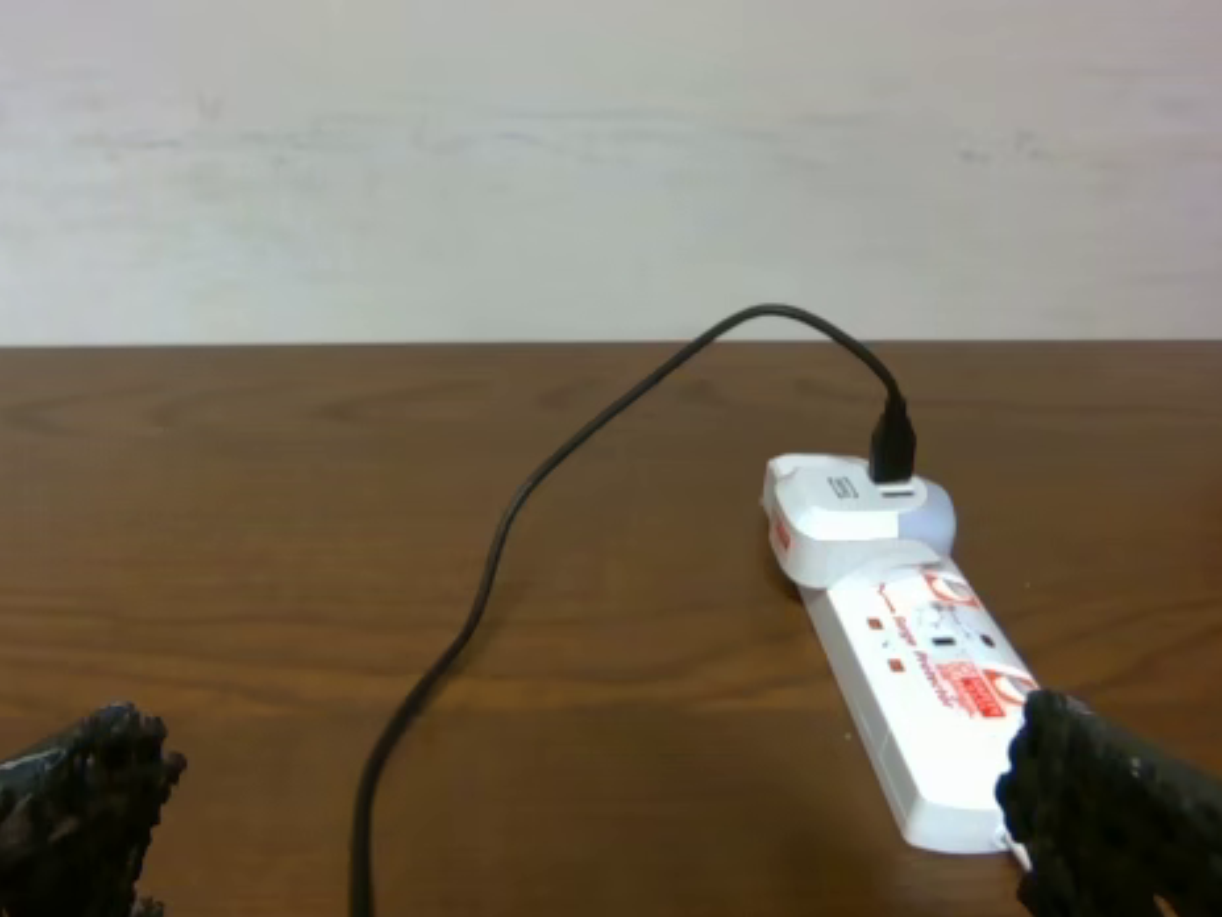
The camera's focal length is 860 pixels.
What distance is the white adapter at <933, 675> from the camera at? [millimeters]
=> 301 millimeters
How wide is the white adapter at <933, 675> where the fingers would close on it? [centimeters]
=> 6.4 centimeters
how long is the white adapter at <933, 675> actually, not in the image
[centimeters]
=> 16.0 centimeters
